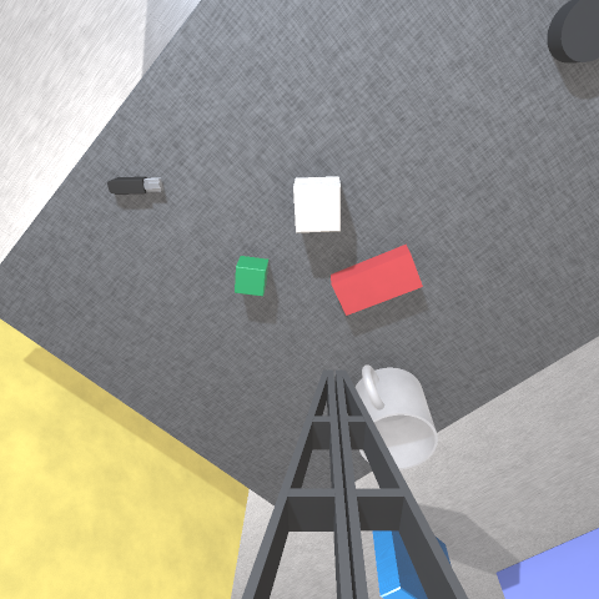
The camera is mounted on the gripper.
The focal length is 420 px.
Along the direction of approach, how far does the block @ (317, 204) lie ahead of the tips?
A) 23.5 cm
B) 68.2 cm
C) 40.0 cm
A
the cap less than 20 cm from the end effector fingertips
A) No
B) Yes
A
Report fingertip-to-mug range.
A) 43.6 cm
B) 30.7 cm
C) 61.9 cm
B
In the gripper's camera frame: up or down to point at the plug?
A) down
B) up
B
What advance is still needed to bring the fingertips level with the plug?
A) 40.2 cm
B) 60.5 cm
C) 26.7 cm
C
Gripper-to-block @ (317, 204) alignment offset, please. I need it in centimeters.
0.3 cm left; 1.0 cm up
Tell me how much farther the gripper must advance to line up with pixel (256, 206).
A) 12.7 cm
B) 2.7 cm
C) 27.8 cm
D) 5.8 cm
C
